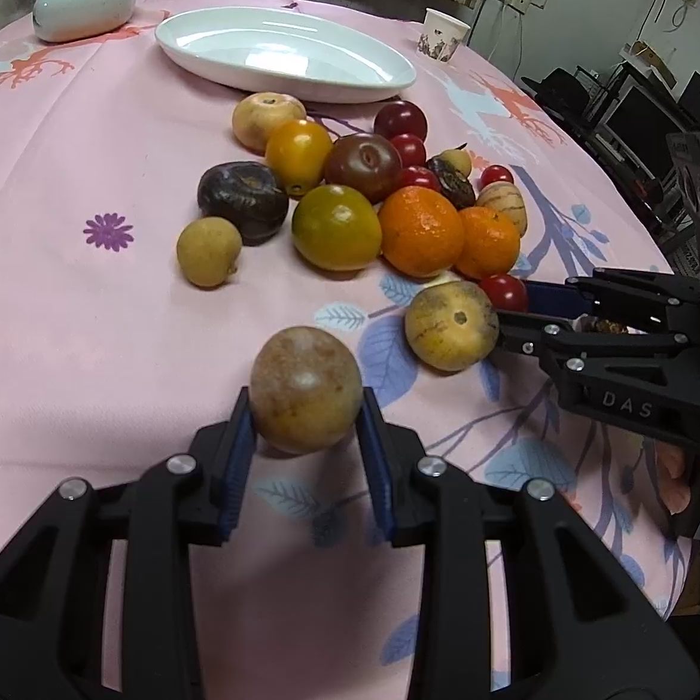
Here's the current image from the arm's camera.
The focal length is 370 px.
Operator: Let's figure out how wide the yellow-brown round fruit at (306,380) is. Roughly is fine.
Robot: about 3cm
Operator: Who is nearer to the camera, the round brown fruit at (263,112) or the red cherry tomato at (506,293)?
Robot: the red cherry tomato
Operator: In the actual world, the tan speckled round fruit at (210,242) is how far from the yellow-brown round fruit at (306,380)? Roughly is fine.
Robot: about 7cm
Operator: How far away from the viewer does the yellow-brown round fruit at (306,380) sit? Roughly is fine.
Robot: about 10cm
